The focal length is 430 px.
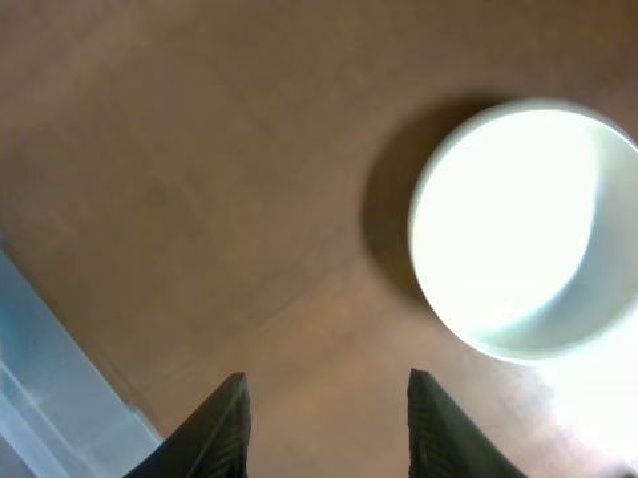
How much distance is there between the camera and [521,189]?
1.239ft

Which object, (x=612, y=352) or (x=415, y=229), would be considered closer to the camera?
(x=415, y=229)

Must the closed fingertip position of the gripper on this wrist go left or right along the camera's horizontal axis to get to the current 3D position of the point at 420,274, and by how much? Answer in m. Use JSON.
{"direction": "right", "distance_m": 0.087}

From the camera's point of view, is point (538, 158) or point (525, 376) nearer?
point (538, 158)

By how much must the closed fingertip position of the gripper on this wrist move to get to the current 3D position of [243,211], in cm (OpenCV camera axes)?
(-6.7, -5.9, 29.3)

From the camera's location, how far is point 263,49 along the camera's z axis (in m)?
0.38

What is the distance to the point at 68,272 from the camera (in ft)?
1.30

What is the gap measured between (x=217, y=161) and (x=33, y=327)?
0.23 metres

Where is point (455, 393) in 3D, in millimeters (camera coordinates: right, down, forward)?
(126, 143, 398)

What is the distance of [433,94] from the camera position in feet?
1.24

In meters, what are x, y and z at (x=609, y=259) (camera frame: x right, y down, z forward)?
(0.256, 0.018, 0.377)

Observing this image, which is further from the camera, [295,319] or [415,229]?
[295,319]

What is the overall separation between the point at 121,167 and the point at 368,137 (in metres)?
0.22

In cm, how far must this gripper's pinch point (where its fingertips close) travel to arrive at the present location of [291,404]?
33.0

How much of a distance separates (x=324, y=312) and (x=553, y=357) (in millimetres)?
198

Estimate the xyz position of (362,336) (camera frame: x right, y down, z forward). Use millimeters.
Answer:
(39, 89, 395)

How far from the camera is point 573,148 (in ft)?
1.17

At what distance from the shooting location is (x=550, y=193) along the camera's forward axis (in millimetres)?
377

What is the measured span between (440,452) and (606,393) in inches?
16.71

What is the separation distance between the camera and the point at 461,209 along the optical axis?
0.38m

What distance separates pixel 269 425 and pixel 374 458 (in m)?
0.10

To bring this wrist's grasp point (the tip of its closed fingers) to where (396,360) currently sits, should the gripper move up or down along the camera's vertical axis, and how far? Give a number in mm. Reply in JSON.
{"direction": "down", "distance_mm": 77}

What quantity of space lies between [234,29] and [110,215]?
0.20 meters

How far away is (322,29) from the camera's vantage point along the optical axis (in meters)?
0.37

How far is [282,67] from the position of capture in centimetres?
37.7
